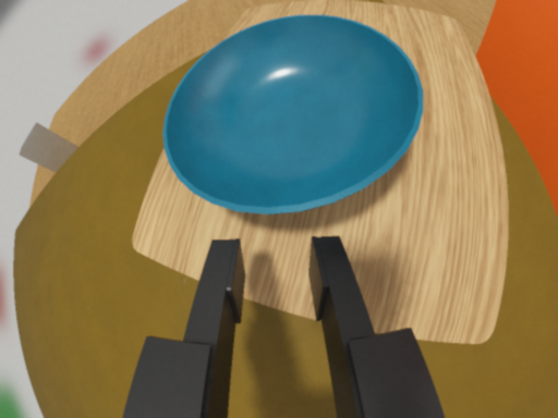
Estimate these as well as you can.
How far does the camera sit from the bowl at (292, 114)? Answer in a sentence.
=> The z-distance from the camera to the bowl is 163mm.
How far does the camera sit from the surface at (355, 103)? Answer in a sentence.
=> The z-distance from the camera to the surface at (355, 103) is 149mm.
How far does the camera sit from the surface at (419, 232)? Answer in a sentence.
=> The z-distance from the camera to the surface at (419, 232) is 123mm.
